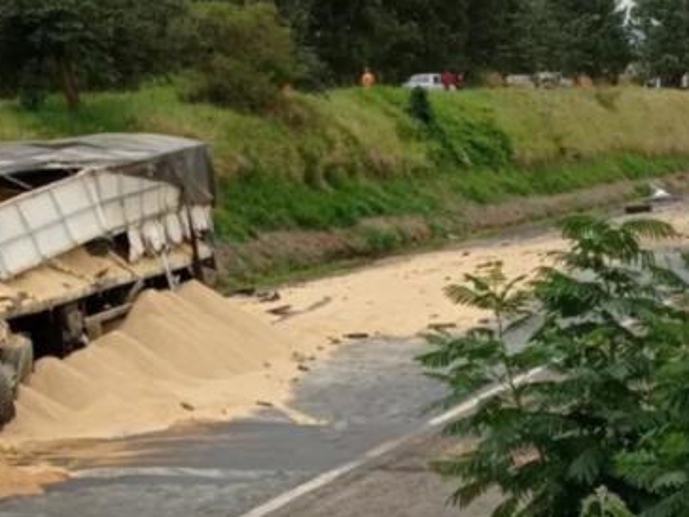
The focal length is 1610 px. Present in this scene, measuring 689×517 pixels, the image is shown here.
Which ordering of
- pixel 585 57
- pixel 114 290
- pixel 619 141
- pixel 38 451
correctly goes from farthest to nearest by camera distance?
pixel 585 57 → pixel 619 141 → pixel 114 290 → pixel 38 451

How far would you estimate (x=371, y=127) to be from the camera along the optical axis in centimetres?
4735

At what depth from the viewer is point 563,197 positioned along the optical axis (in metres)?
54.6

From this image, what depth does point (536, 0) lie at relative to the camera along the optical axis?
232 ft

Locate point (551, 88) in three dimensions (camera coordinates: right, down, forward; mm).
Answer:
(8476, -6979, 66355)

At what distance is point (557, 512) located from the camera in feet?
27.2

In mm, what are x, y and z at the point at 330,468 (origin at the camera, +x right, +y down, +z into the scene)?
(-151, 2203, 16940)

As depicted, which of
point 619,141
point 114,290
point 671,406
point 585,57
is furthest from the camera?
point 585,57

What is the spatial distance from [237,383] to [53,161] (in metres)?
4.04

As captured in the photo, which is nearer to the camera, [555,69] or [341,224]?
[341,224]

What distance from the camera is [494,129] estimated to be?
5501 centimetres

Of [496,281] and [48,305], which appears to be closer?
[496,281]

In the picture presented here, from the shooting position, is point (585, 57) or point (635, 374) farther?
point (585, 57)

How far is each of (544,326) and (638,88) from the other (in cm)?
6952

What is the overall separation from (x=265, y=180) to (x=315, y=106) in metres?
5.91

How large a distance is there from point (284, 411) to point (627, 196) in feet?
130

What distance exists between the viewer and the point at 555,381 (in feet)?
27.8

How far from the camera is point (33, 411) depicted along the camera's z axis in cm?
1865

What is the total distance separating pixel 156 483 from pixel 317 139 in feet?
91.7

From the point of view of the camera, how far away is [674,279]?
332 inches

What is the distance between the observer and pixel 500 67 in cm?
7523

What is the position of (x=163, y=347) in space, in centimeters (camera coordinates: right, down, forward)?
(-250, 123, 2221)

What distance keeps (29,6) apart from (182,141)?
10.6 meters
